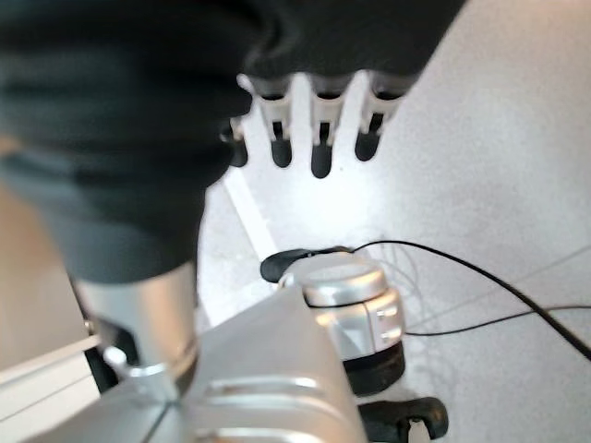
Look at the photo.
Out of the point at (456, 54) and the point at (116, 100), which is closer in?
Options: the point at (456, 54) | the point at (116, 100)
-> the point at (116, 100)
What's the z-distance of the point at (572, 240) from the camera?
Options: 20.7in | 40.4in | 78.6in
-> 20.7in
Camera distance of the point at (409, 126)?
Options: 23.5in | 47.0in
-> 23.5in
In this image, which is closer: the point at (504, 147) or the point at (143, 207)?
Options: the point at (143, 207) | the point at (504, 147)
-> the point at (143, 207)
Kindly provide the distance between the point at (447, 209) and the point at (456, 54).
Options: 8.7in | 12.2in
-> 12.2in
